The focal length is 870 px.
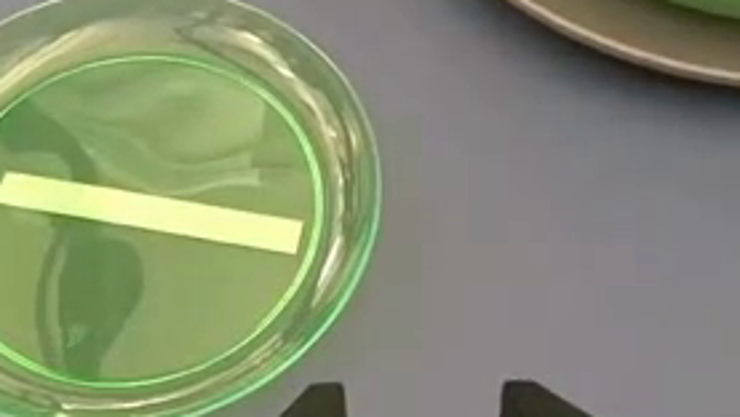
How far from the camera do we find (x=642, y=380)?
0.824 feet

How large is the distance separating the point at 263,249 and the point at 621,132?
0.412ft

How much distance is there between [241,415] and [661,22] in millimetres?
190

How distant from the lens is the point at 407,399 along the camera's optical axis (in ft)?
0.807

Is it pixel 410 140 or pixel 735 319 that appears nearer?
pixel 735 319

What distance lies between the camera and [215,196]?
278 millimetres

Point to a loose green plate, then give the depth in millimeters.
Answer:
(124, 209), 274 millimeters

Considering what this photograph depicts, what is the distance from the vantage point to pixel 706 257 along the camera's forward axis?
0.896 feet

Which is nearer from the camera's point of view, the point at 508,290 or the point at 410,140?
the point at 508,290

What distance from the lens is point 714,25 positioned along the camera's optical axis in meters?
0.302

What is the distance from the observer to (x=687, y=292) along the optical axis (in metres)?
0.267

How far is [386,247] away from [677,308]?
9.0cm

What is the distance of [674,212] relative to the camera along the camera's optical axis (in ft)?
0.923

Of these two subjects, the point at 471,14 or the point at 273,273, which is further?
the point at 471,14

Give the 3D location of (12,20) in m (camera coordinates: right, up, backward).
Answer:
(-0.127, 0.066, -0.311)

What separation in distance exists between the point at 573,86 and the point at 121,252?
16.0 centimetres

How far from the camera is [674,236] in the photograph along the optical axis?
27.7 centimetres

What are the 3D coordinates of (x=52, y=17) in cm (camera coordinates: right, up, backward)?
(-11.3, 6.7, -31.2)
